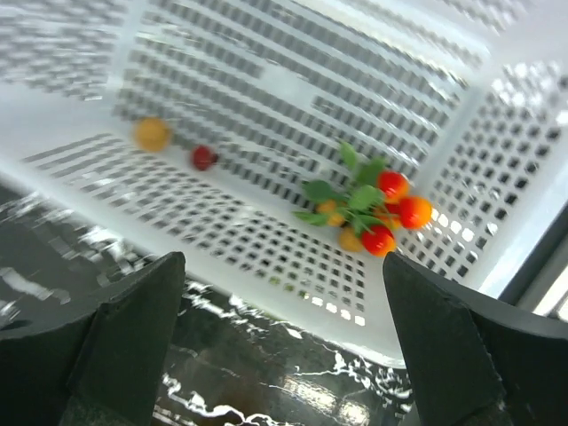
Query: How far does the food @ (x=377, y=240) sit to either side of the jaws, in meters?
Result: 0.071m to the right.
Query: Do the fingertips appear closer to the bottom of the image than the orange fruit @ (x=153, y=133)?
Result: Yes.
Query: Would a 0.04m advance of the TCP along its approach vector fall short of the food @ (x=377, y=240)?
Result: Yes.
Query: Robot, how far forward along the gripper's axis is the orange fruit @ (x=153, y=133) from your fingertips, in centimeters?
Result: 15.2cm.
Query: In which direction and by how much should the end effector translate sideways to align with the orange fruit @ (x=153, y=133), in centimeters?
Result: 10.7cm to the left.
